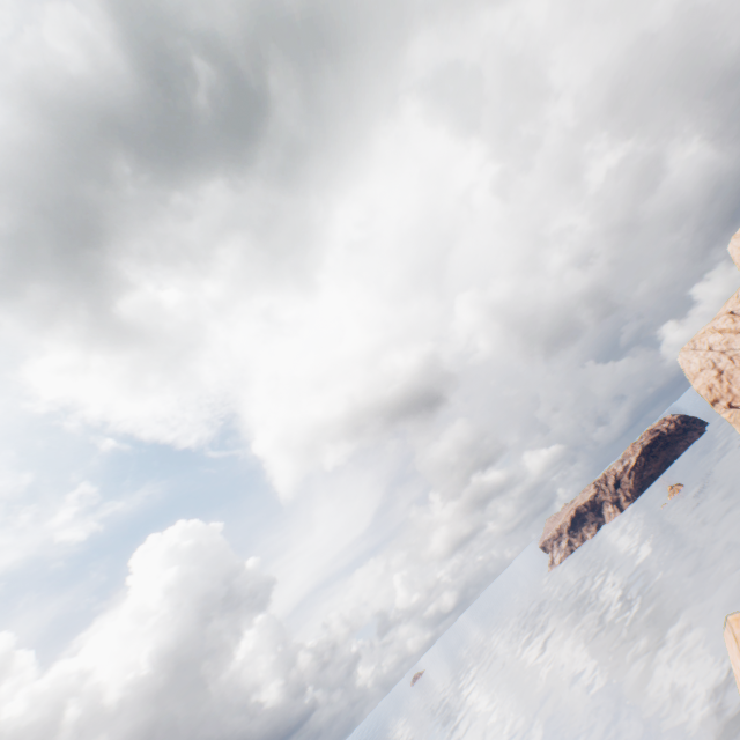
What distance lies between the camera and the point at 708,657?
163 ft

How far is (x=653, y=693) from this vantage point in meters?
52.8

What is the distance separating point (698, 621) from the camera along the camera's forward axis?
57.4 metres

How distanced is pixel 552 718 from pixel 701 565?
4050 cm

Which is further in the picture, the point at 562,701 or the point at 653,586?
the point at 653,586

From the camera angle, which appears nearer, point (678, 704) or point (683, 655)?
point (678, 704)

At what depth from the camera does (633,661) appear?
208 feet

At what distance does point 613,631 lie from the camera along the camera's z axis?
78.2 meters

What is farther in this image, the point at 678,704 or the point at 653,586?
the point at 653,586

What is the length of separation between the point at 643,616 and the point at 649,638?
9.41 metres

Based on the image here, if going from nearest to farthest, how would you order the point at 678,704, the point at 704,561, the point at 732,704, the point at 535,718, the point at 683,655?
the point at 732,704
the point at 678,704
the point at 683,655
the point at 704,561
the point at 535,718

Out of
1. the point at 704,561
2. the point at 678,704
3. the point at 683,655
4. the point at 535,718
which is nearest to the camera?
the point at 678,704

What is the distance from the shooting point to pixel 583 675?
7369 centimetres

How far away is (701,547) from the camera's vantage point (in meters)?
76.2

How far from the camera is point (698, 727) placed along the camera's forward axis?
41969 mm

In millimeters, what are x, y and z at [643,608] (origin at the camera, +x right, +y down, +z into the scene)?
(55753, 48681, 75438)

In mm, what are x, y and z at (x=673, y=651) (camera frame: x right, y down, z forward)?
(46450, 43088, 56625)

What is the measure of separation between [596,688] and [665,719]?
22851 mm

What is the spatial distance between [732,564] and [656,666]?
21.8 meters

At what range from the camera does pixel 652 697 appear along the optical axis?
2053 inches

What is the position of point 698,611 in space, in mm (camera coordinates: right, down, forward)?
(52983, 38829, 59594)

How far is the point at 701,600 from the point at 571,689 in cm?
3141

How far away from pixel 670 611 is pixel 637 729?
25136mm
